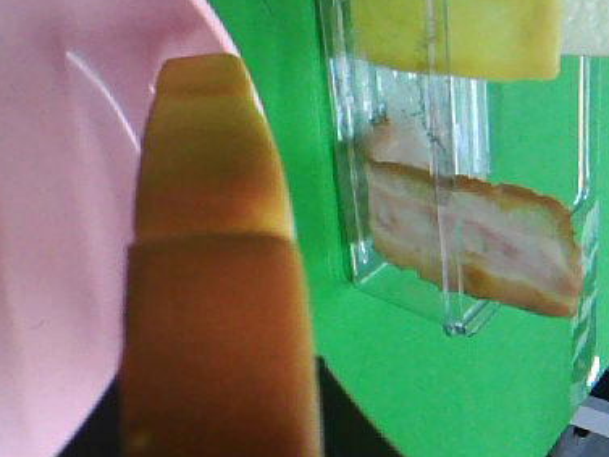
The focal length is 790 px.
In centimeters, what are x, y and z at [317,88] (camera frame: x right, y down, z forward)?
(0.5, -5.1, 28.9)

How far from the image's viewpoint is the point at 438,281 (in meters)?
0.292

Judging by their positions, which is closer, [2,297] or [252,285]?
[252,285]

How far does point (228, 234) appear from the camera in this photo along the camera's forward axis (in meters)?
0.083

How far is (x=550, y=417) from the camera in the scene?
561 mm

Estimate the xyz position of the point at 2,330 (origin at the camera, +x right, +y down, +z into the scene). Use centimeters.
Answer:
(-7.3, 2.5, 18.9)

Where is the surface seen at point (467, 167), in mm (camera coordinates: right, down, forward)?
(77, -30, 392)

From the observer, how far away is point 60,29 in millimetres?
182

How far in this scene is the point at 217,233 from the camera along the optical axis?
83 mm

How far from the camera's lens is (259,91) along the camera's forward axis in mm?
264

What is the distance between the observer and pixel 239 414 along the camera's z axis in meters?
0.073

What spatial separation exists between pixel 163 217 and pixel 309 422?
0.027 metres

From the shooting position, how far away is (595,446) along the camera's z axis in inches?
116.02

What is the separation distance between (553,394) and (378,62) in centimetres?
35.5

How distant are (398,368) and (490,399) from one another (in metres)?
0.119

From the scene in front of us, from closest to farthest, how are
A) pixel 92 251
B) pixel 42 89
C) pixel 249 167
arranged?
pixel 249 167 < pixel 42 89 < pixel 92 251

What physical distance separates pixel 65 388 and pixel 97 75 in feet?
0.271

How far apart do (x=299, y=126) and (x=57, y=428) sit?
135 mm

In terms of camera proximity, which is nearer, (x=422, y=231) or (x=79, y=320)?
(x=79, y=320)

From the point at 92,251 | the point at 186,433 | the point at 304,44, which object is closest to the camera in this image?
the point at 186,433

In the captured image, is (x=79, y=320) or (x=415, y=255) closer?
(x=79, y=320)

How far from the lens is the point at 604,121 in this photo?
0.541 meters
